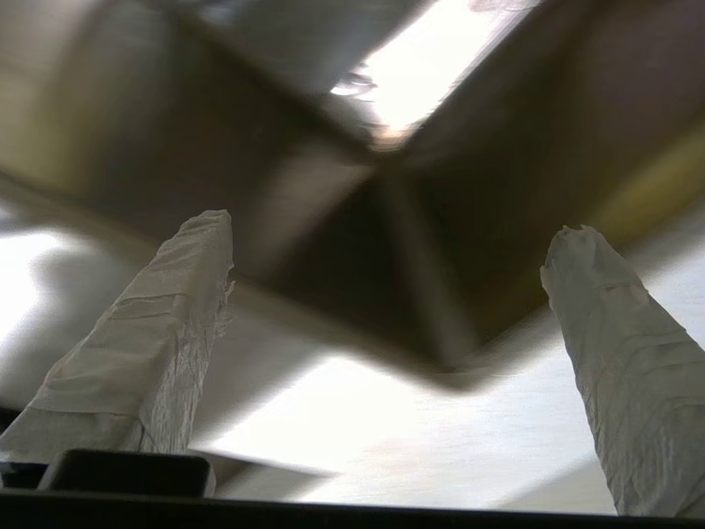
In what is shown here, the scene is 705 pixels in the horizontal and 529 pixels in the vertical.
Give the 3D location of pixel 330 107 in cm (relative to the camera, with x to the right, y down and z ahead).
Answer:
(-1.7, -12.1, 36.5)

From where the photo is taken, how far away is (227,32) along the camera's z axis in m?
0.320

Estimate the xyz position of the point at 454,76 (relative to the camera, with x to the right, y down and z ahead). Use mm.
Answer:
(77, -142, 358)

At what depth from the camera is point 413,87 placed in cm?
36.3

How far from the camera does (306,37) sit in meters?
0.330

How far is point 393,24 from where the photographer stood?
13.08 inches

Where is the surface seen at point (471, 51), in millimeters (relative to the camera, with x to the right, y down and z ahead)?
(88, -156, 348)

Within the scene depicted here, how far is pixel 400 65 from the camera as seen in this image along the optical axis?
1.151 feet

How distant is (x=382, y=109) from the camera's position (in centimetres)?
37.2

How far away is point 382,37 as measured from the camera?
0.337 m

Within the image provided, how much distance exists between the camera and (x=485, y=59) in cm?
34.9

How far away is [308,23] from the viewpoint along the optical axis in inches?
12.80
